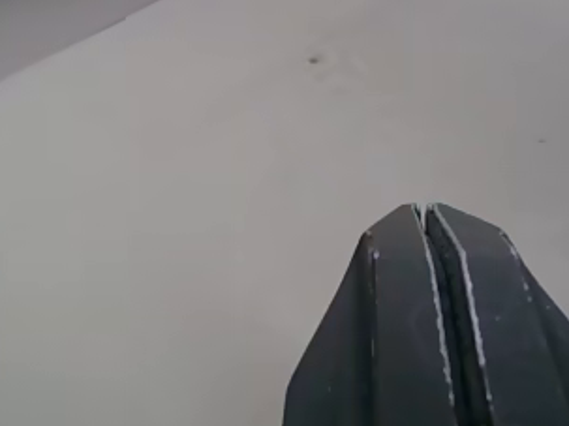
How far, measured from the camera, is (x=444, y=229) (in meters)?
0.08

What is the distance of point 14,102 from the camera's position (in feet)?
0.72

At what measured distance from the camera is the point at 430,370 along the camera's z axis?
0.06 metres

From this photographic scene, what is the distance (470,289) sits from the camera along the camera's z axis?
69mm

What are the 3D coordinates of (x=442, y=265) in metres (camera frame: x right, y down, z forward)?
(0.016, 0.005, 0.074)

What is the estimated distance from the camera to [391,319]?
0.221 feet

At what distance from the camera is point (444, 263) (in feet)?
0.24

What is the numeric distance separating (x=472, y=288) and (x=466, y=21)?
0.649 ft

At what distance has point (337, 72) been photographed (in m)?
0.23

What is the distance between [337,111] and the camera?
0.707 ft

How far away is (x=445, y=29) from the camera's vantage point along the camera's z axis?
245 millimetres

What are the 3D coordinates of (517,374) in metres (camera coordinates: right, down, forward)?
(0.020, 0.014, 0.061)

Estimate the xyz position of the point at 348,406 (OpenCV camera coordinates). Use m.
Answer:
(0.005, 0.016, 0.063)
